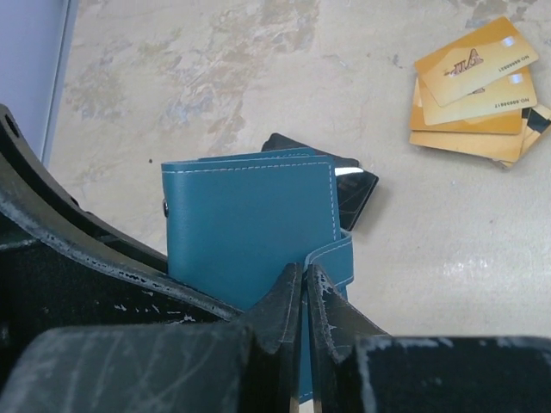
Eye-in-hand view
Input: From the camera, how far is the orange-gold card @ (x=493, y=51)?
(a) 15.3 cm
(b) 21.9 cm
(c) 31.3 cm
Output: c
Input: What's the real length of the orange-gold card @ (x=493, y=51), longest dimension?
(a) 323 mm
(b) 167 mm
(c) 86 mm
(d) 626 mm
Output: c
